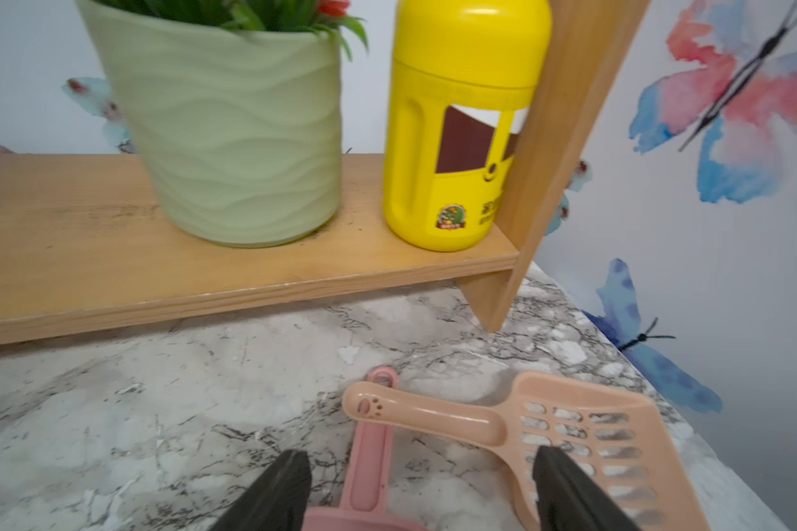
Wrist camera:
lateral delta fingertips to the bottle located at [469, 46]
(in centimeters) My estimate is 2.2 centimetres right.
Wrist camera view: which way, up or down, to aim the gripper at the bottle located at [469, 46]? Move up in the image.
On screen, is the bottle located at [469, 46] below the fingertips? No.
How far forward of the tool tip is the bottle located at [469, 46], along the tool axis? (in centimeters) About 10.0 centimetres, forward only.
